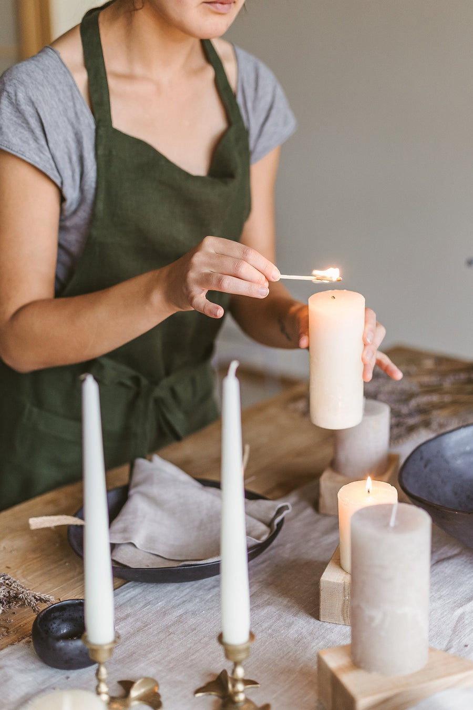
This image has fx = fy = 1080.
Let me know the depth of the gray pillar candle @ <390, 588>. Round it. Answer in a sentence. Answer: It's about 0.9 m away.
Where along the depth axis is the linen napkin, counting from the camera? Round it. Tell me briefly. Answer: 1.3 m from the camera.
depth from camera for the short sleeve @ <261, 105>
Round it. Tell me briefly. Answer: Roughly 1.6 m.
Judging from the image, how far is the linen napkin @ <178, 519> from the spot at <63, 79>? Round it. Tell me briefly. Answer: Straight line: 0.6 m.
How far off is the spot at <153, 492> from whoever took this picture? Round it. Answer in a sentence. Answer: The camera is 1.3 m from the spot at <153, 492>.
Depth to the spot at <63, 79>, please. Round it. Tell me briefly. Answer: Roughly 1.4 m.
